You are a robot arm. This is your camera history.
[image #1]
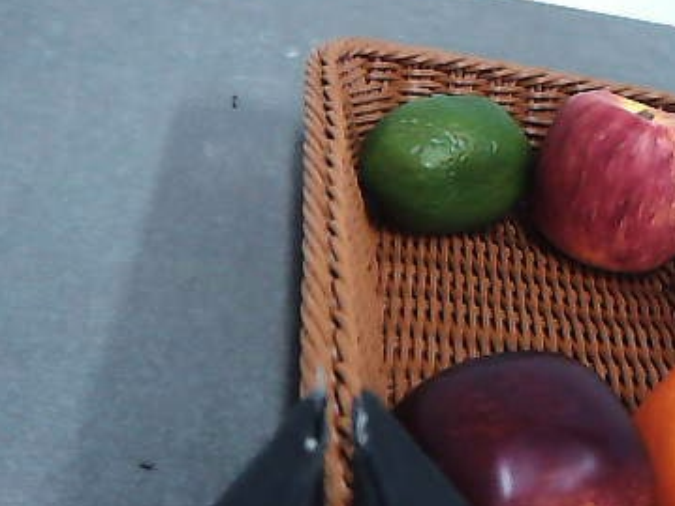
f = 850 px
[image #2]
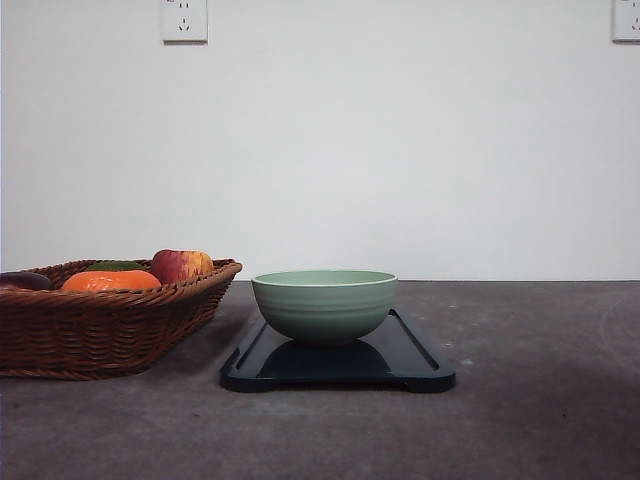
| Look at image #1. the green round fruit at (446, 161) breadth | 73 millimeters. |
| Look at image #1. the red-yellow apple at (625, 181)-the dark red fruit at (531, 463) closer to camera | The dark red fruit. |
